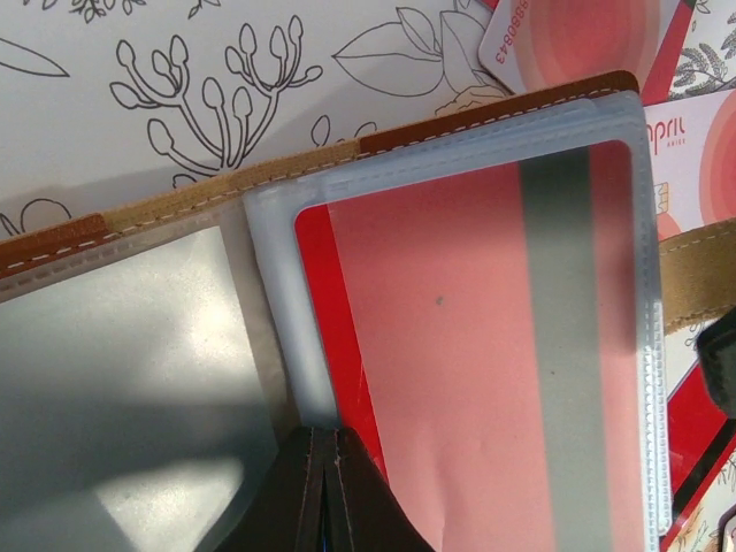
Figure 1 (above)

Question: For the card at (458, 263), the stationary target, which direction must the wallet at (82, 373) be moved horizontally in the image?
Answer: Right

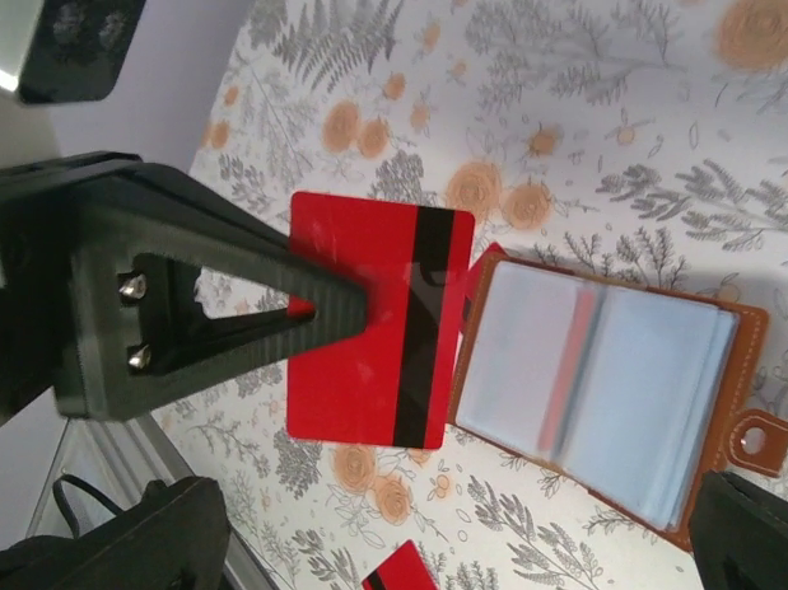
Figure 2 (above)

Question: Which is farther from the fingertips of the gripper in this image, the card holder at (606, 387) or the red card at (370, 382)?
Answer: The card holder

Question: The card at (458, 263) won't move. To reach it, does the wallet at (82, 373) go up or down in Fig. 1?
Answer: Up

